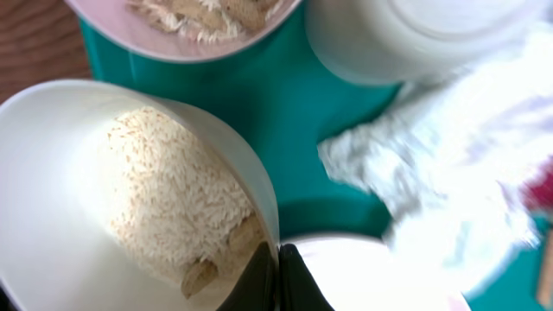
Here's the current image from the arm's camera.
- From the camera, how far is point (326, 35)? Use centimeters.
- 12.0 cm.
- Between point (341, 189) and point (100, 124), what's closest to the camera?
- Point (100, 124) is nearer.
- What distance separates point (23, 53) from the camera? Use centimeters.
- That's 17.2 cm.
- How far into the scene is point (92, 241), counting from the camera? Use centimeters.
- It's roughly 12.6 cm from the lens.
